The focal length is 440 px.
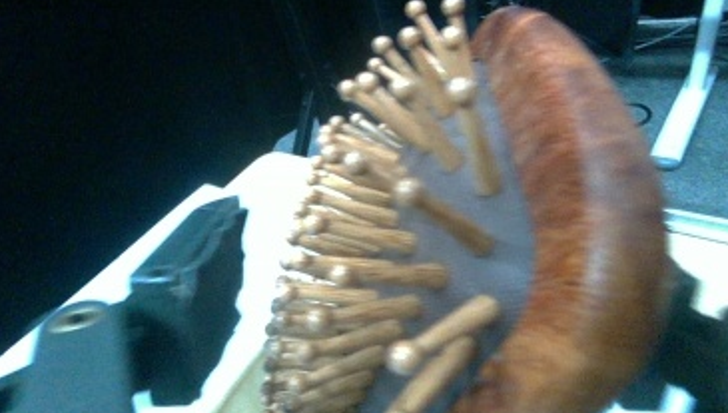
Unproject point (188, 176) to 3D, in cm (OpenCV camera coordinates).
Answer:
(-49.7, -8.5, 120.1)

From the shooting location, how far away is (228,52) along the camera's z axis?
1191 millimetres

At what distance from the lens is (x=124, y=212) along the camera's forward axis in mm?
1085

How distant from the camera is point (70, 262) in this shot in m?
1.010

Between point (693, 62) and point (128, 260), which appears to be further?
point (693, 62)

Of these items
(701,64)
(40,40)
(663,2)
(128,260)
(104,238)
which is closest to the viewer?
(128,260)

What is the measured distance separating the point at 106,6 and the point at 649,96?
1524 millimetres

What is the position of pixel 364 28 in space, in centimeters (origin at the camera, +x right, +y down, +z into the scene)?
(-0.1, -45.6, 111.0)

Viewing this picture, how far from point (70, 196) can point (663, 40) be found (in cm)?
192.1

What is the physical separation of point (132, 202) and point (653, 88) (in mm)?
1579

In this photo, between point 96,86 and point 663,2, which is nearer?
point 96,86

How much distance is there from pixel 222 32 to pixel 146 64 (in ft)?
0.763

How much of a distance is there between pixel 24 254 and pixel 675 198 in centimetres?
151.5

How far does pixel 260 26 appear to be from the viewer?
1.246m

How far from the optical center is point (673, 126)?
1.201m

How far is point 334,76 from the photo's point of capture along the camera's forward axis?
4.618ft

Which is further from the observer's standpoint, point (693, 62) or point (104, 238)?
point (693, 62)

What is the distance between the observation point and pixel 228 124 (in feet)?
4.136

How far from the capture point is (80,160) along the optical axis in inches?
38.31

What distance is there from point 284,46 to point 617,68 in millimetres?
1137

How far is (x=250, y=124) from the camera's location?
1321 mm

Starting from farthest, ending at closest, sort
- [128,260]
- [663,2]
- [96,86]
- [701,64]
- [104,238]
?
[663,2] > [701,64] > [104,238] > [96,86] > [128,260]

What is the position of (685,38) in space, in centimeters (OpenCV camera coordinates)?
(110.9, -58.1, 154.4)
